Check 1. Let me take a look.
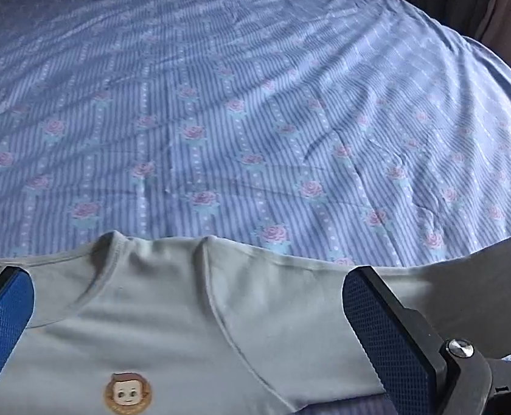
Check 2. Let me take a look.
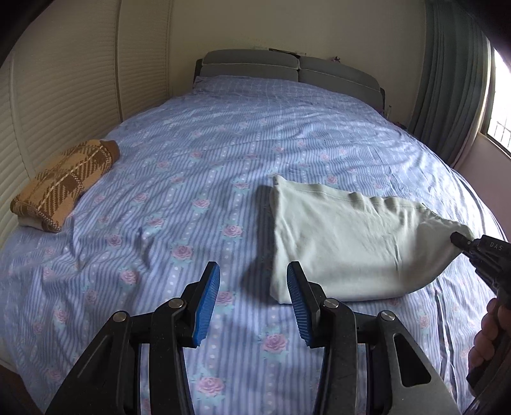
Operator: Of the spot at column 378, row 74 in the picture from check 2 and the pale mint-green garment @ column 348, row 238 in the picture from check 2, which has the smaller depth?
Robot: The pale mint-green garment @ column 348, row 238 in the picture from check 2 is closest.
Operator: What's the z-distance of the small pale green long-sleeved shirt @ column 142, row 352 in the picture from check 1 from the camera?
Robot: 0.231 m, roughly.
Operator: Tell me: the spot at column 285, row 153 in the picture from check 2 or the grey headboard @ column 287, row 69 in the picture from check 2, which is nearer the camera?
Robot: Pretty sure it's the spot at column 285, row 153 in the picture from check 2.
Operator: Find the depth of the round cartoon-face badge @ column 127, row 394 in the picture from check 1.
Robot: It's 0.210 m away.
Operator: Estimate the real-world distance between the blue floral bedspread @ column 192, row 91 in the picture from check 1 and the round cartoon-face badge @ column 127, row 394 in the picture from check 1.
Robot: ~0.353 m
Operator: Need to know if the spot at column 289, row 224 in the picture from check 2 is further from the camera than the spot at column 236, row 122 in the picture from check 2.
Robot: No
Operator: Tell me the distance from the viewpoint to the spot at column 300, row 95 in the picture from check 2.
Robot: The spot at column 300, row 95 in the picture from check 2 sits about 1.082 m away.
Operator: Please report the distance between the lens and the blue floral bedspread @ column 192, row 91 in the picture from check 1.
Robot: Around 0.441 m.
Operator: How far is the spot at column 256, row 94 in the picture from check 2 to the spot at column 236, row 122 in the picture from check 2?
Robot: approx 0.720 m
